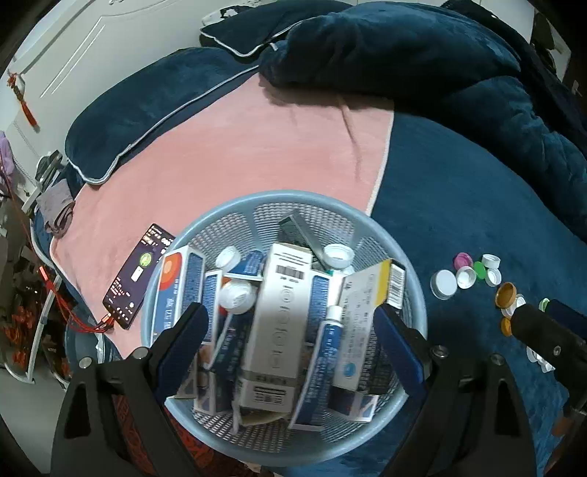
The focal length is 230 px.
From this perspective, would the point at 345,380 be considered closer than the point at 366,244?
Yes

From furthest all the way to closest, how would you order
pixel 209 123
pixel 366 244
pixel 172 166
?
1. pixel 209 123
2. pixel 172 166
3. pixel 366 244

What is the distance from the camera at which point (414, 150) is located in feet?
1.234

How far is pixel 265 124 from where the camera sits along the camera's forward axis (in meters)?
0.429

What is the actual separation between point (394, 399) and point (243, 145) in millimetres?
443

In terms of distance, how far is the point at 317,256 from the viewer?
23.5 centimetres

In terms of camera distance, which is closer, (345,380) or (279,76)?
(345,380)

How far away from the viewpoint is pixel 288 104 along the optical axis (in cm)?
46.8

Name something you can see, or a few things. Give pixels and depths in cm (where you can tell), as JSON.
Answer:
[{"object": "pink towel", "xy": [239, 146], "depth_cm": 39.4}, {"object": "round light-blue mesh basket", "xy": [279, 194]}, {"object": "phone", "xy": [136, 279], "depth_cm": 26.4}, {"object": "dark blue pillow", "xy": [139, 120], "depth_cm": 38.5}, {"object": "tall white box", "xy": [283, 319], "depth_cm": 15.9}, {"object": "bunched quilt", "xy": [422, 62]}]

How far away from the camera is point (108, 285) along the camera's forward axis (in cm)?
26.0

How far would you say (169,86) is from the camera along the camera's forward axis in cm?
44.9

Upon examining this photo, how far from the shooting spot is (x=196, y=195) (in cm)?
33.6

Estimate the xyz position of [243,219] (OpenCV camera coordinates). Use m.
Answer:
(-0.053, -0.026, 0.240)

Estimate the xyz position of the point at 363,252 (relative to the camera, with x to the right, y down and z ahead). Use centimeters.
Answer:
(7.4, 0.9, 22.8)

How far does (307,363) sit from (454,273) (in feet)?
0.800

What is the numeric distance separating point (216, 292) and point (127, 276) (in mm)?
198

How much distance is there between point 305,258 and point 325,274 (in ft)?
0.085

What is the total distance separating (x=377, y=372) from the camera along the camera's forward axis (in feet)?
0.392
